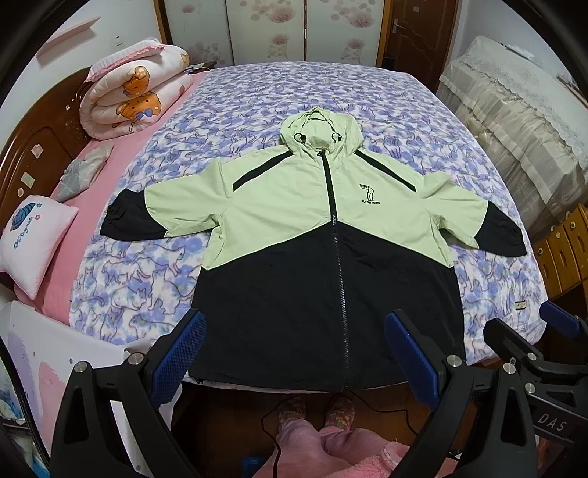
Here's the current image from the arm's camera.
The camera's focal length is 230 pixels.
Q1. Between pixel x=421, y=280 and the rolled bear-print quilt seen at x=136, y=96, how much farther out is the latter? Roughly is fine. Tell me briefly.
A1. 28 centimetres.

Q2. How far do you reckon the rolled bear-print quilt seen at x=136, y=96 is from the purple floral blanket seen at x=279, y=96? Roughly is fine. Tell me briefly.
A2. The distance is about 71 centimetres.

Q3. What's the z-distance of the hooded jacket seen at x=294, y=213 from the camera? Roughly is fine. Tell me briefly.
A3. 51 centimetres from the camera.

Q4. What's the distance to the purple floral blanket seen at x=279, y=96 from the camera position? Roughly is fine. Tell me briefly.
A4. It's 86 centimetres away.

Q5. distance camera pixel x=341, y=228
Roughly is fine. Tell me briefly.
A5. Its depth is about 49 centimetres.

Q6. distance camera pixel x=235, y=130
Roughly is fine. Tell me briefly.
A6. It's about 71 centimetres away.

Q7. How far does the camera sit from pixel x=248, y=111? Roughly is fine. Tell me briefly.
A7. The camera is 79 centimetres from pixel x=248, y=111.

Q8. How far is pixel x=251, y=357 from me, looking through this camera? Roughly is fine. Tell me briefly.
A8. I'd estimate 37 centimetres.

